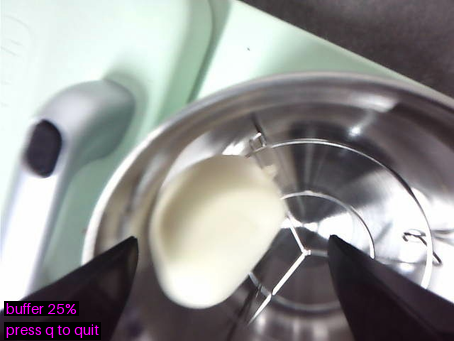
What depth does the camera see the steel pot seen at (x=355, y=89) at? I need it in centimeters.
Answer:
11.8 cm
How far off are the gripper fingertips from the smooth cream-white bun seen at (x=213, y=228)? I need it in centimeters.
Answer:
1.1 cm
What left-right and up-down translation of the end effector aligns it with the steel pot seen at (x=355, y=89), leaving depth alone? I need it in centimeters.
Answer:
right 4.4 cm, then up 5.7 cm
